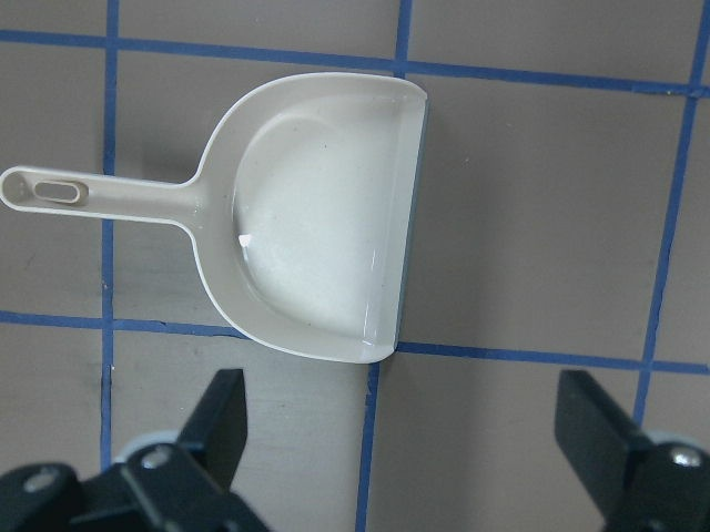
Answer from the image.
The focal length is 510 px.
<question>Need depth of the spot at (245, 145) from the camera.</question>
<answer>Approximately 43.2 cm</answer>
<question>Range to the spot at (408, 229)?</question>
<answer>Approximately 43.9 cm</answer>
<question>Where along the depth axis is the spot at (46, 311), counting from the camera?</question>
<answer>Approximately 43.8 cm</answer>
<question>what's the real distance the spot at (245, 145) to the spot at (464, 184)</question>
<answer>Approximately 18.8 cm</answer>
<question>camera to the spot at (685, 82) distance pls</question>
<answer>Approximately 43.0 cm</answer>
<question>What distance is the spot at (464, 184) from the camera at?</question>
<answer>Approximately 43.7 cm</answer>
